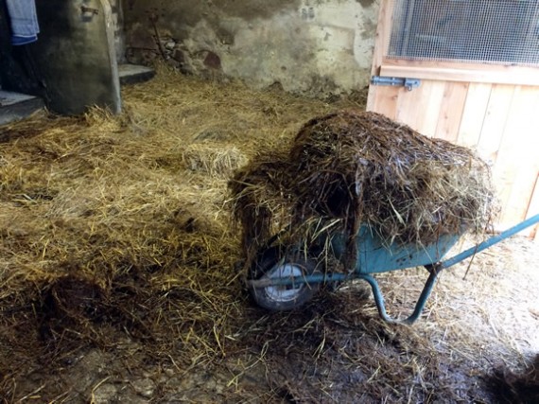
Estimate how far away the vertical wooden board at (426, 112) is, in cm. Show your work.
Endpoints: (433, 81), (422, 133)
Actual size ≈ 31.1 cm
Size in pixels = √((433 − 422)² + (133 − 81)²) = 53 px
Focal length ≈ 450 px
Depth = focal length × actual size / size in pixels = 450 × 31.1 / 53 = 264.1 cm
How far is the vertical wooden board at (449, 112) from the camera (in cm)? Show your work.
Endpoints: (457, 82), (445, 139)
Actual size ≈ 33.9 cm
Size in pixels = √((457 − 445)² + (139 − 82)²) = 58 px
Depth = focal length × actual size / size in pixels = 450 × 33.9 / 58 = 263.0 cm
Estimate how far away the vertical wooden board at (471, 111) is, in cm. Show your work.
Endpoints: (481, 83), (467, 146)
Actual size ≈ 37.4 cm
Size in pixels = √((481 − 467)² + (146 − 83)²) = 65 px
Depth = focal length × actual size / size in pixels = 450 × 37.4 / 65 = 258.9 cm
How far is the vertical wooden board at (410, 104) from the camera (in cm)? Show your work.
Endpoints: (422, 81), (414, 129)
Actual size ≈ 28.2 cm
Size in pixels = √((422 − 414)² + (129 − 81)²) = 49 px
Depth = focal length × actual size / size in pixels = 450 × 28.2 / 49 = 259.0 cm
